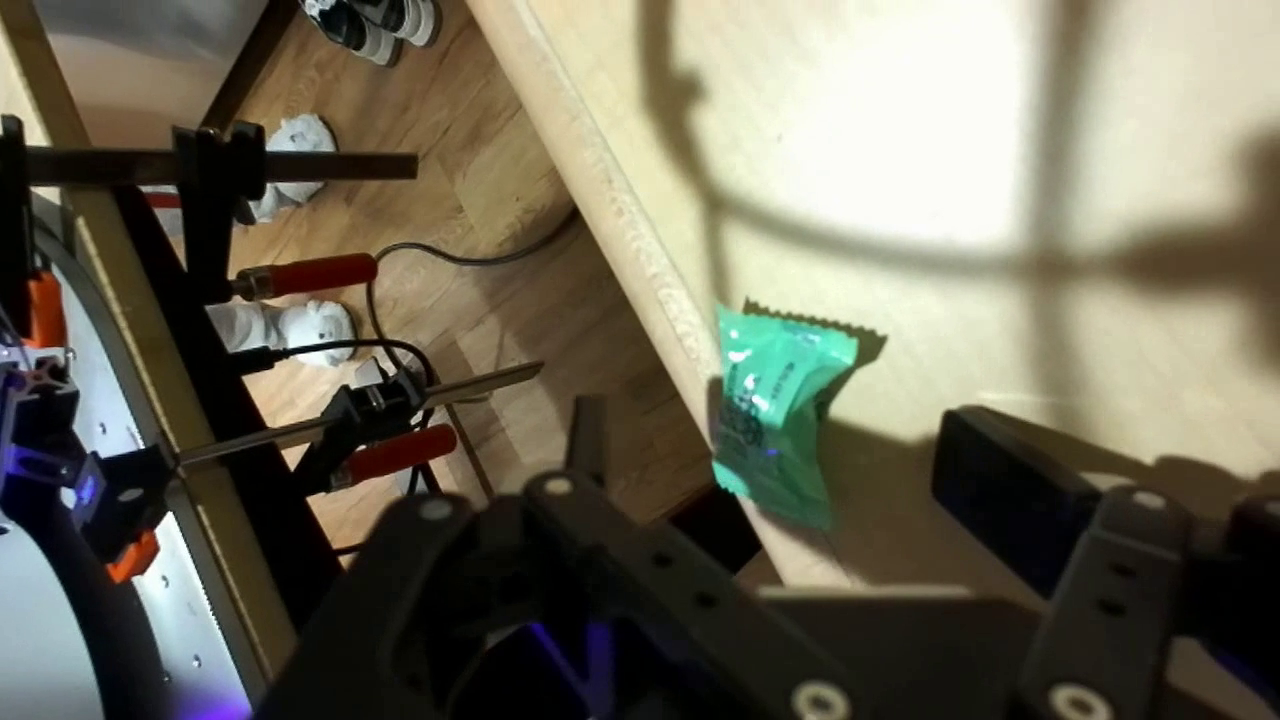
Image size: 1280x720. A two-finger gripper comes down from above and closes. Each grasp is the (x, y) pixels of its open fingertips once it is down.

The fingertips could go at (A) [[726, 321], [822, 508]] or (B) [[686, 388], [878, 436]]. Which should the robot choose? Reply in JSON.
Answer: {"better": "B", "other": "too_narrow"}

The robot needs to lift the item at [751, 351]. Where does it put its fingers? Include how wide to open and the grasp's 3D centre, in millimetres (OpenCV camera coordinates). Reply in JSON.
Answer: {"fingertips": [[683, 392], [878, 439]], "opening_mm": 51, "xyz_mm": [32, 13, 181]}

